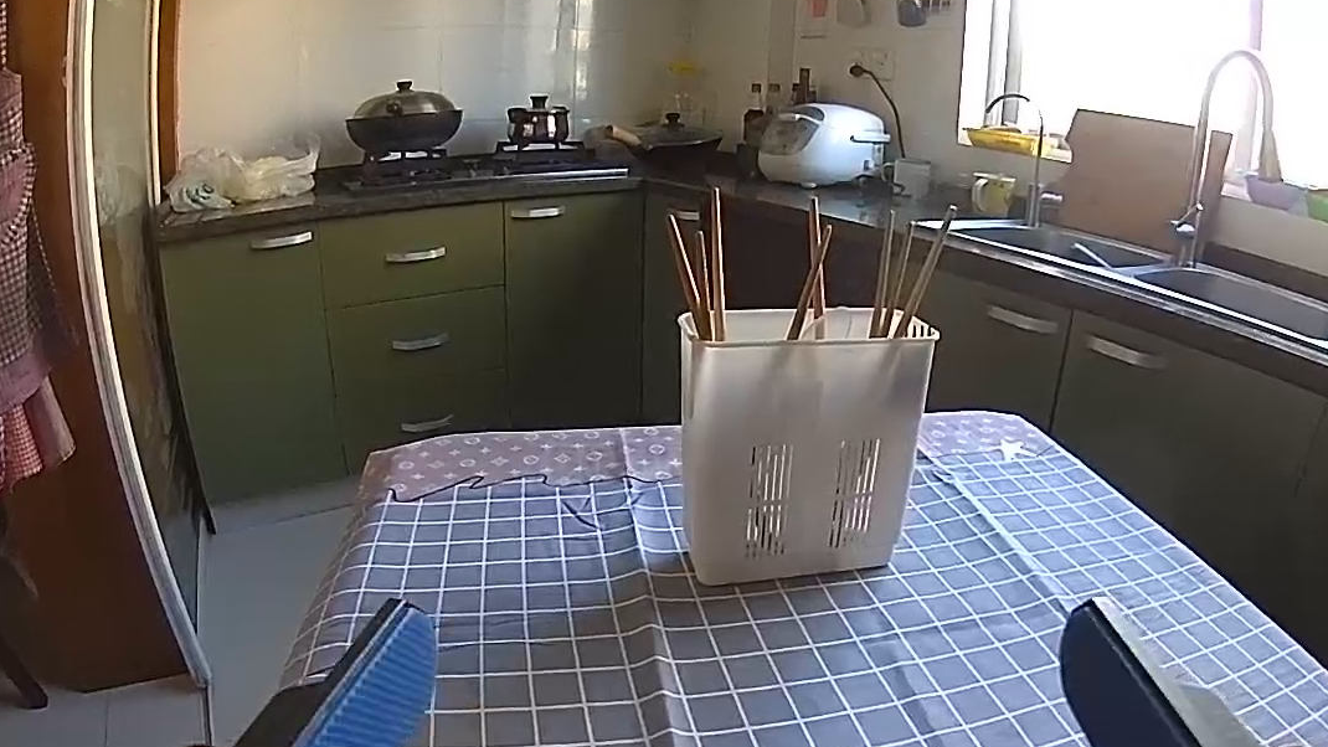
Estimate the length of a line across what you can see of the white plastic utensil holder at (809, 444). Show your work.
Physical span ~ 14.0 cm
Opposite edges: (681, 446), (916, 444)
Span in pixels = sqrt((916 - 681)**2 + (446 - 444)**2) = 235 px
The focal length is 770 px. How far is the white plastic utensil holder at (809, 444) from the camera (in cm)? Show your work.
Distance = focal length * physical span / span in pixels = 770 * 14.0 / 235 = 45.9 cm
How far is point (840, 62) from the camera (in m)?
2.045
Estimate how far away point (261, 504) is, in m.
1.653
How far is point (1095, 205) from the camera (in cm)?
145.6
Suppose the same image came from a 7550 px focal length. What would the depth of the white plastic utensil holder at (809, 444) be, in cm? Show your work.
Distance = focal length * physical span / span in pixels = 7550 * 14.0 / 235 = 449.8 cm
